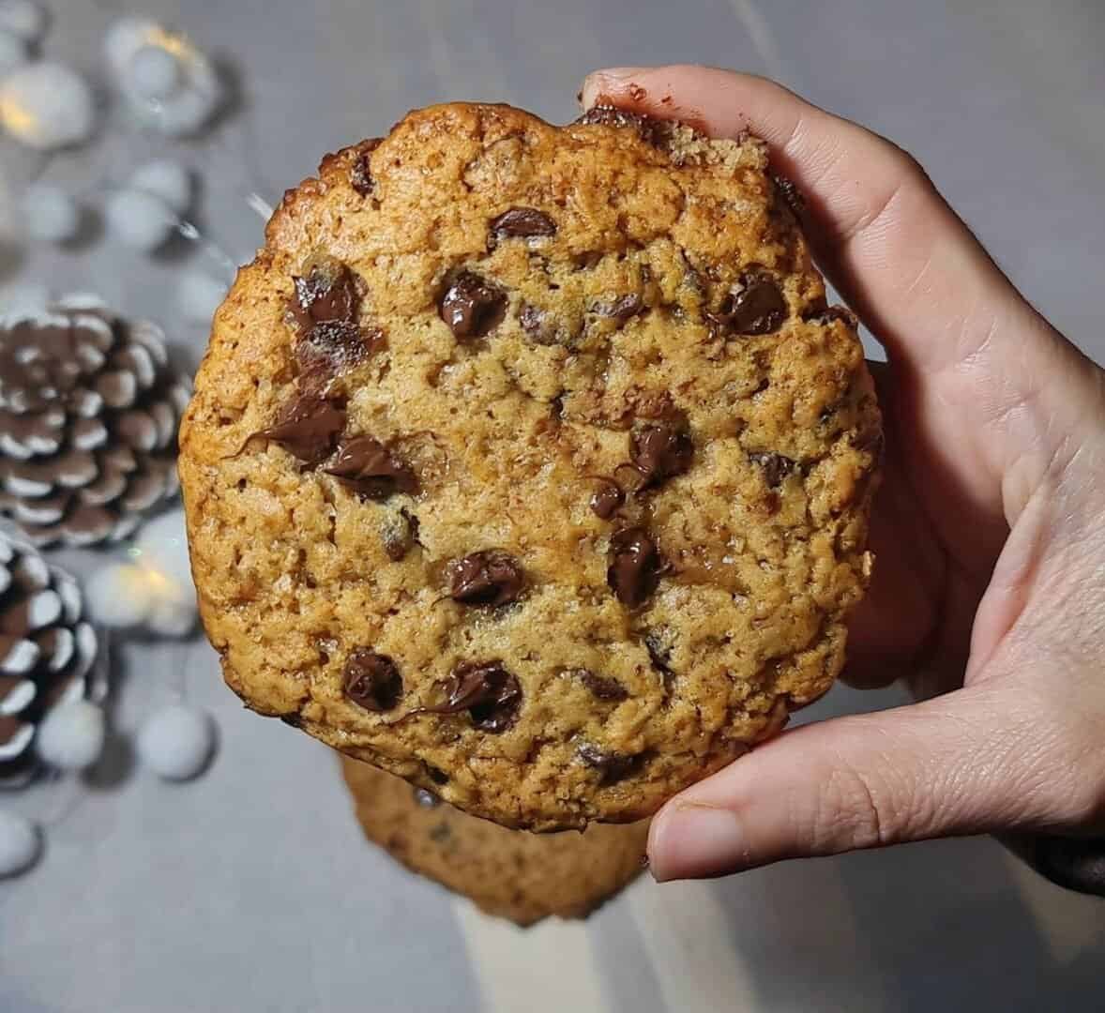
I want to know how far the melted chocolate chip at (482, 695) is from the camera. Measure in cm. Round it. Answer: Close to 26 centimeters.
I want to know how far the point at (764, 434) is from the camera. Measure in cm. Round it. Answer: Close to 26 centimeters.
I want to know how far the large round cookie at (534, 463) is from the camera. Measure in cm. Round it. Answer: Close to 26 centimeters.
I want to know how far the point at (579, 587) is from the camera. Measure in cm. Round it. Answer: Close to 26 centimeters.
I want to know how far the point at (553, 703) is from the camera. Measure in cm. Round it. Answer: Close to 27 centimeters.
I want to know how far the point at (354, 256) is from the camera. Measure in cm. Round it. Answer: Close to 26 centimeters.
